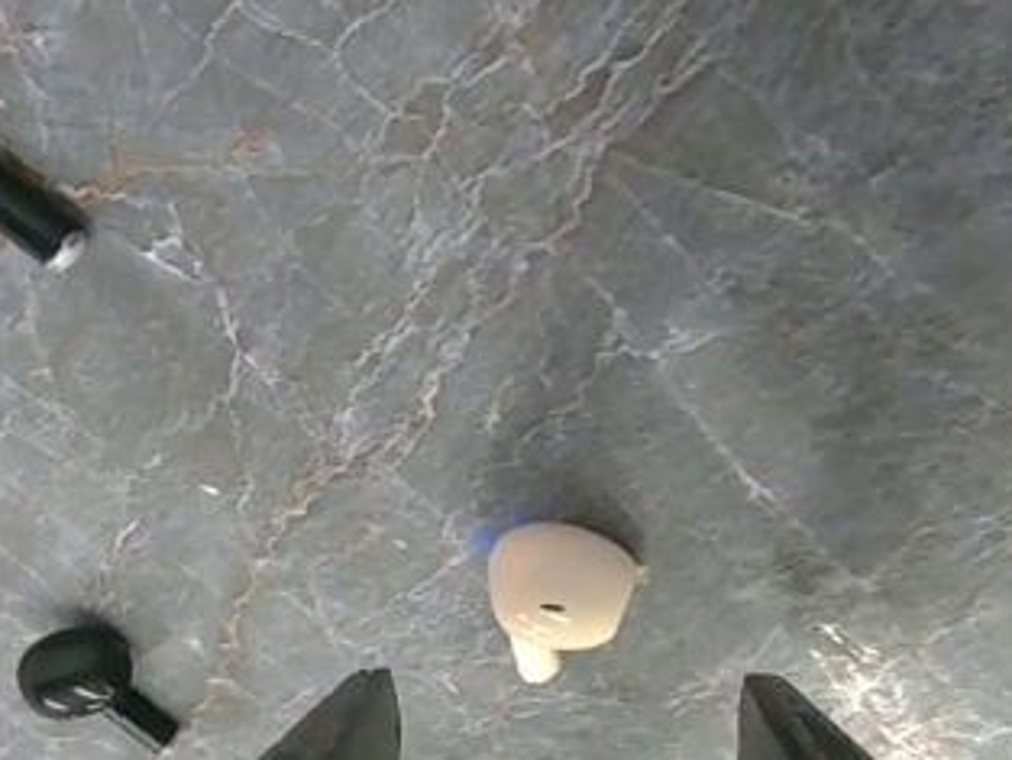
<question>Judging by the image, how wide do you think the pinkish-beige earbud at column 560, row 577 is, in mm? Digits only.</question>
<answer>16</answer>
